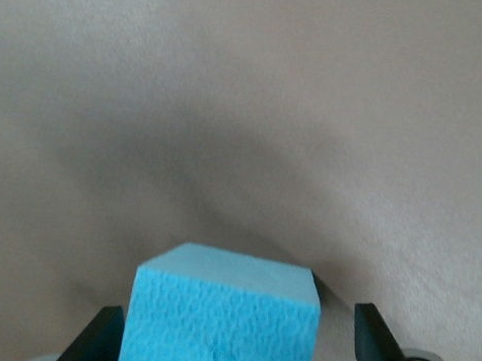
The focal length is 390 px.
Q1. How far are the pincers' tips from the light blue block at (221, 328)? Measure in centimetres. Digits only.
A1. 4.9

